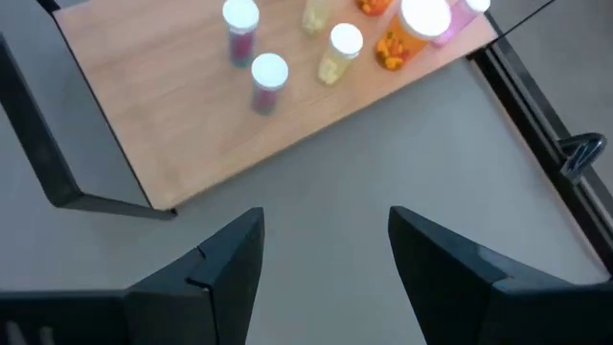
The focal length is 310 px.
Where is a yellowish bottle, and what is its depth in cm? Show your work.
Position in the image: (316, 15)
Opposite edges: (303, 15), (327, 18)
Apparent span = √((327 - 303)² + (18 - 15)²) = 24 px
True span ≈ 2.3 cm
Distance = focal length · true span / apparent span = 310 · 2.3 / 24 = 29.7 cm
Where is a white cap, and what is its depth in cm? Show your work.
Position in the image: (269, 66)
Opposite edges: (251, 71), (287, 71)
Apparent span = 287 - 251 = 36 px
True span ≈ 2.6 cm
Distance = focal length · true span / apparent span = 310 · 2.6 / 36 = 22.4 cm
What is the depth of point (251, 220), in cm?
9.4
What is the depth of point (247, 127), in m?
0.275
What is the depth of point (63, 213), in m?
0.276
